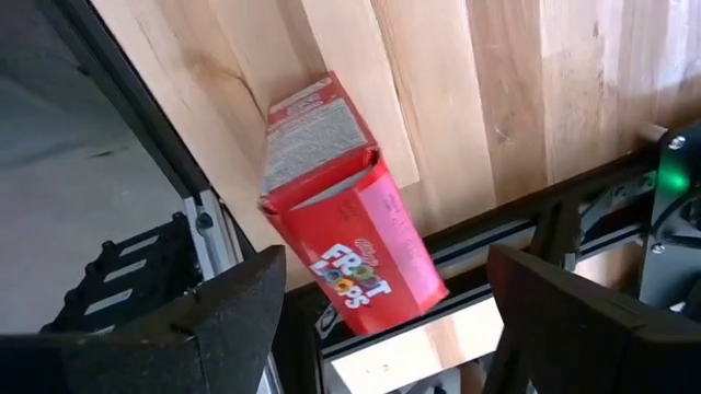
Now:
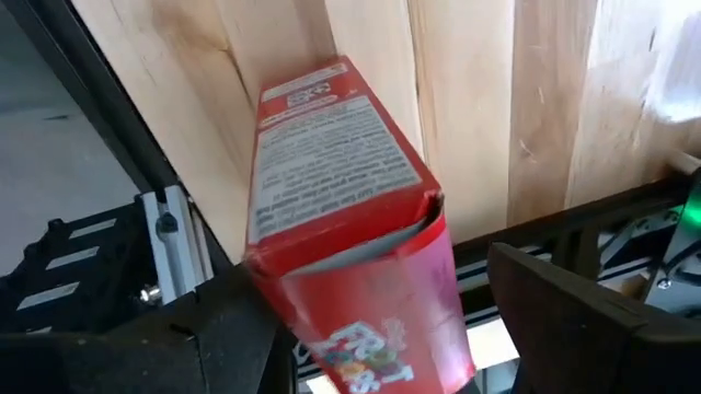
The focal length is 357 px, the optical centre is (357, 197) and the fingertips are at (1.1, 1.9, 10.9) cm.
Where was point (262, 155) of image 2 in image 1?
[268, 148]
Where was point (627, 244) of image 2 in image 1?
[607, 211]
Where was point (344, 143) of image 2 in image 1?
[322, 130]
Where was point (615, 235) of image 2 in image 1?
[592, 203]
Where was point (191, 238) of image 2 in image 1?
[224, 231]
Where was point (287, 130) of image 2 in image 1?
[286, 129]
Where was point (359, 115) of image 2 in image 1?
[336, 111]
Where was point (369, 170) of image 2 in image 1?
[337, 142]
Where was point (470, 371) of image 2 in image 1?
[441, 291]
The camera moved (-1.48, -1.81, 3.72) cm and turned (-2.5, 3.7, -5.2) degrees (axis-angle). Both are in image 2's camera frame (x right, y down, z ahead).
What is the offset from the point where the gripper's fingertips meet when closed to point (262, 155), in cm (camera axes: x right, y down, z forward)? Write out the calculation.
Same point in image 1: (268, 148)
Lens distortion: small
Without the rotation = (268, 148) rotated by (2.5, -3.7, 5.2) degrees = (248, 122)
Shift in y = 122 - 155 = -33 px
Pixels from centre = 122 - 197 = -75 px
Depth = (focal length * move down - pixels from centre * move ahead) / shift = (357 * (-1.81) - (-75) * 3.72) / (-33) = (-646.17 - (-279)) / (-33) = -367.17 / (-33) = 11.1 cm
Right of the camera = (x - centre x) * depth / focal length = (262 - 357) * 11.1 / 357 = -3.0 cm
Down from the camera = (y - centre y) * depth / focal length = (155 - 197) * 11.1 / 357 = -1.3 cm
Offset = (right, down, depth) - fingertips = (-3.0, -1.3, 11.1) - (1.1, 1.9, 10.9) = (-4.1, -3.2, 0.2) cm
Would closing now pinch that exact spot? no
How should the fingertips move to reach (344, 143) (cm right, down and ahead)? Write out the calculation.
Same point in image 1: (322, 130)
Lens distortion: small
Without the rotation = (322, 130) rotated by (2.5, -3.7, 5.2) degrees = (305, 109)
Shift in x = 305 - 344 = -39 px
Pixels from centre = 305 - 357 = -52 px
Depth = (focal length * move right - pixels from centre * move ahead) / shift = (357 * (-1.48) - (-52) * 3.72) / (-39) = (-528.36 - (-193.44)) / (-39) = -334.92 / (-39) = 8.6 cm
Right of the camera = (x - centre x) * depth / focal length = (344 - 357) * 8.6 / 357 = -0.3 cm
Down from the camera = (y - centre y) * depth / focal length = (143 - 197) * 8.6 / 357 = -1.3 cm
Offset = (right, down, depth) - fingertips = (-0.3, -1.3, 8.6) - (1.1, 1.9, 10.9) = (-1.4, -3.2, -2.3) cm
Would closing now pinch that exact spot? no
